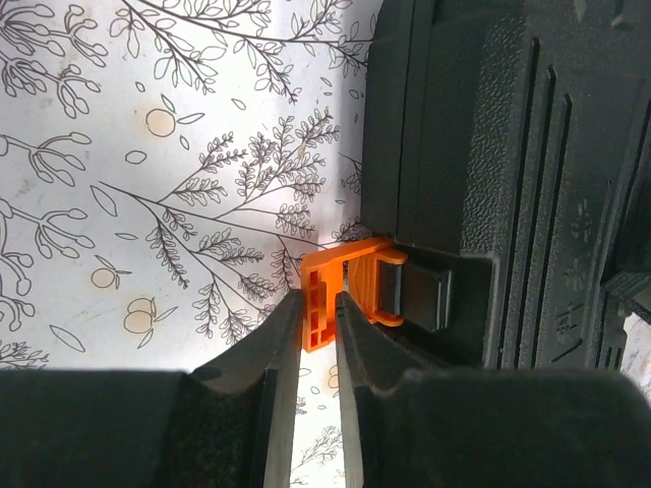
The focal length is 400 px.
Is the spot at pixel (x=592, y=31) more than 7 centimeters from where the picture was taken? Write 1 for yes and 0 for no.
1
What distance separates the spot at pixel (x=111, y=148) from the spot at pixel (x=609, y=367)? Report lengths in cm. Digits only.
25.1
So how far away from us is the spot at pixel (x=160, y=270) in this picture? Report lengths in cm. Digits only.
14.0
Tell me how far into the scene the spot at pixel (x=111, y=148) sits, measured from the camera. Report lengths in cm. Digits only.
12.3
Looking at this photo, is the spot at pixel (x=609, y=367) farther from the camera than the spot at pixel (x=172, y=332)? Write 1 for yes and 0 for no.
1
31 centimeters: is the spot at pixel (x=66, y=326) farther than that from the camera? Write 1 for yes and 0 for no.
0
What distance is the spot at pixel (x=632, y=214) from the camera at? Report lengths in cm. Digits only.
17.7
